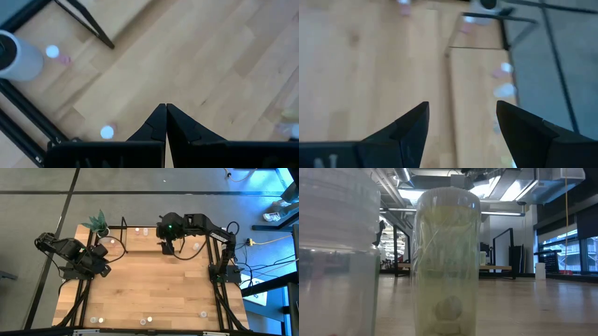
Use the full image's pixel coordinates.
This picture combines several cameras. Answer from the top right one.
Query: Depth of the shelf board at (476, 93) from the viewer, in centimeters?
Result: 43.9 cm
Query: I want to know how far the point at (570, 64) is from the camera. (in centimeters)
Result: 180.8 cm
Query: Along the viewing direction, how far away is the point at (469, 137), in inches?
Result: 15.8 in
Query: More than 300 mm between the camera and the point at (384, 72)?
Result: Yes
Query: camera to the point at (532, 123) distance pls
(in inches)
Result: 2.8 in
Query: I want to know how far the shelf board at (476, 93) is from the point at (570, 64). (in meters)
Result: 1.981 m
